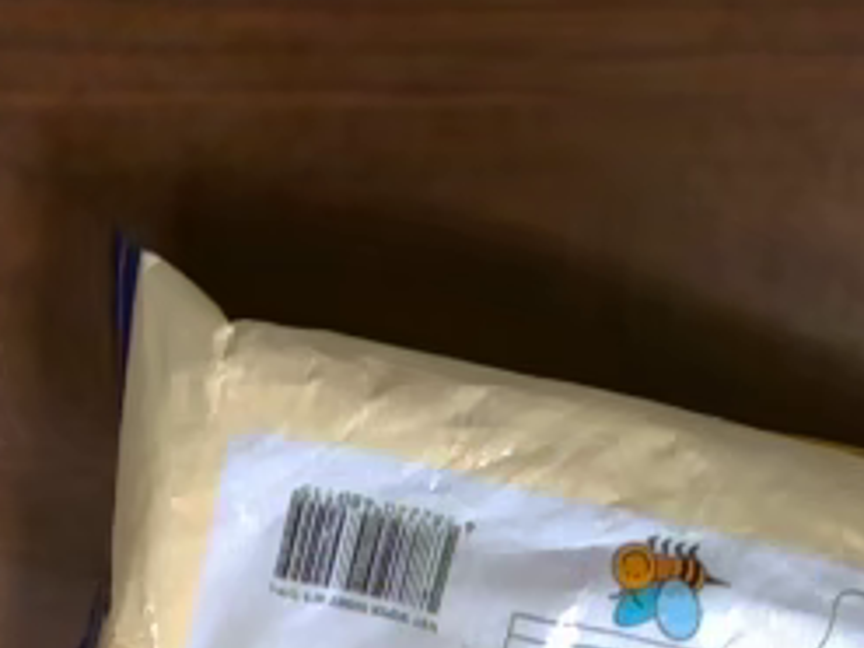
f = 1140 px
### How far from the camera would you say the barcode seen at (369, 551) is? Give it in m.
0.165

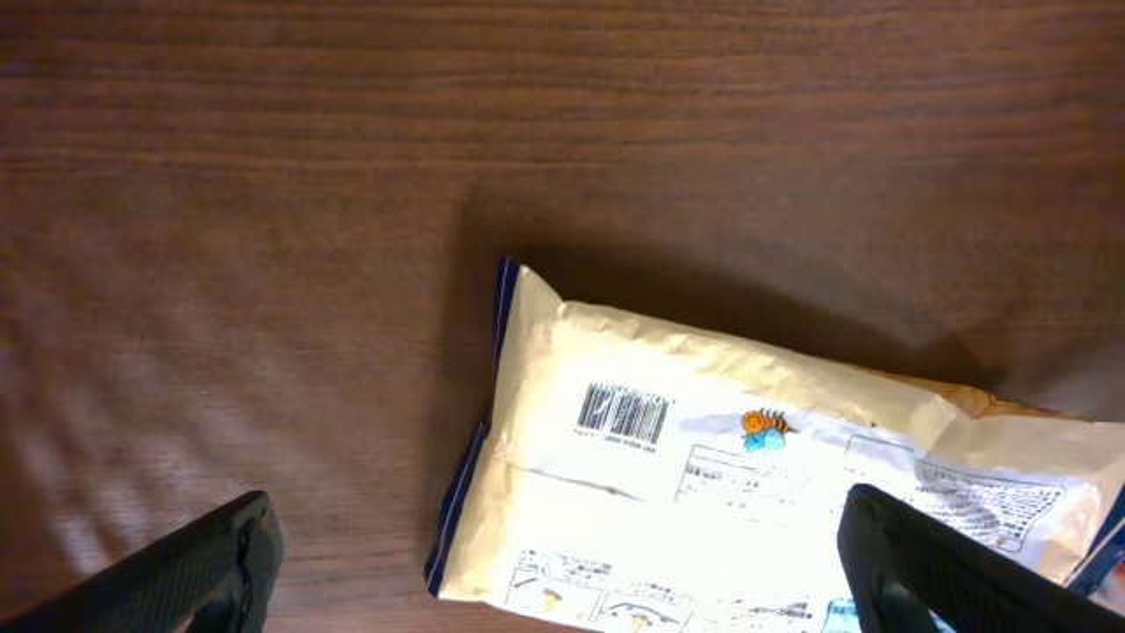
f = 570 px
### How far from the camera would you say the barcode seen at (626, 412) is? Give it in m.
0.172

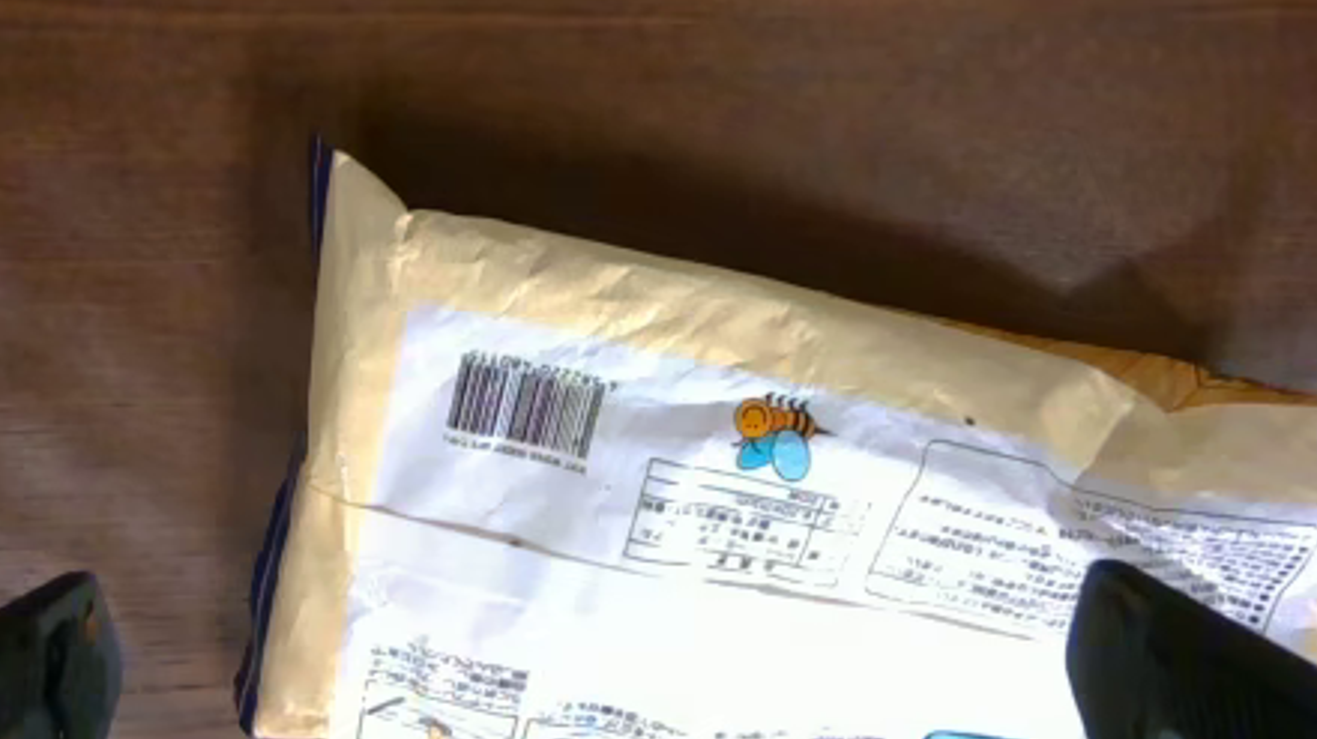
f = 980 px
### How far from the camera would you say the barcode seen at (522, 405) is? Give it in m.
0.167

